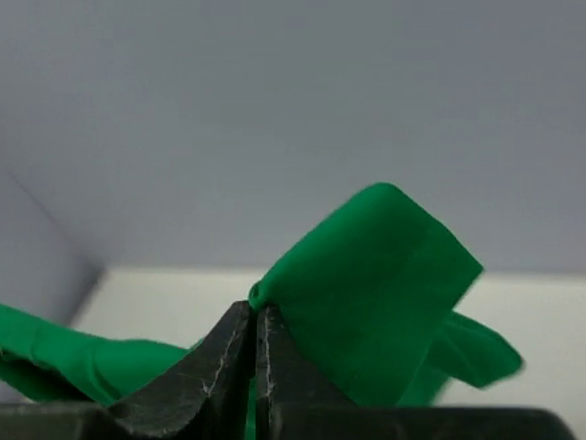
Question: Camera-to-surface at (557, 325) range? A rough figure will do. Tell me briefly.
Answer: I'd say 614 mm.

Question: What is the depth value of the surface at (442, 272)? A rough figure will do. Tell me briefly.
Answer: Approximately 166 mm.

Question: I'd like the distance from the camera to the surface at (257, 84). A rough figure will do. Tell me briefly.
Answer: Somewhere near 594 mm.

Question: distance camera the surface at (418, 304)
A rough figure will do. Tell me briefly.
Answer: That's 162 mm.

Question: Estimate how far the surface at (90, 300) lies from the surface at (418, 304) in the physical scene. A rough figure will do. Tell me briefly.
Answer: It comes to 904 mm.

